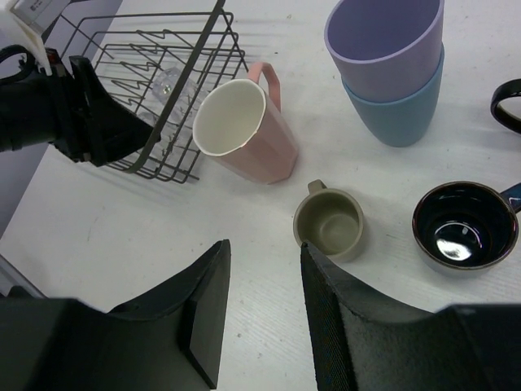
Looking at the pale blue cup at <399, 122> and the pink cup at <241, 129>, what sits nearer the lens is the pale blue cup.
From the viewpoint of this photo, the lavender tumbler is 10.4 in away.
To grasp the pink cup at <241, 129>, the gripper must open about 3.5 in.
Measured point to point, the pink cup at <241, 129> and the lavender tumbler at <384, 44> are 6.4 in apart.
